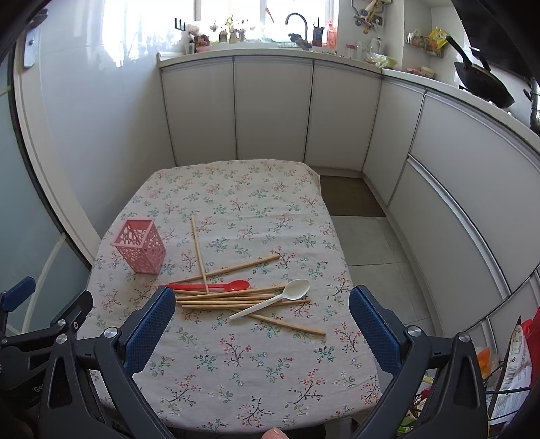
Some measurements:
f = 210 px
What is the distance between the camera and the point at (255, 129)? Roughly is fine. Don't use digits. One hundred six centimetres.
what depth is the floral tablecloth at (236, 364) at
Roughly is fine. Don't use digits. Twenty-nine centimetres.
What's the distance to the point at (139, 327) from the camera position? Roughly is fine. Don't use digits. Seven centimetres.
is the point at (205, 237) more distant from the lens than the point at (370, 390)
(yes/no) Yes.
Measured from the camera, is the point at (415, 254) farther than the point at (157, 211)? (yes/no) Yes.
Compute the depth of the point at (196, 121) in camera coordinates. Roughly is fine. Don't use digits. One hundred two centimetres.
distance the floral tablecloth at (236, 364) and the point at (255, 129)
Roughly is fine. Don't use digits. One hundred ten centimetres.
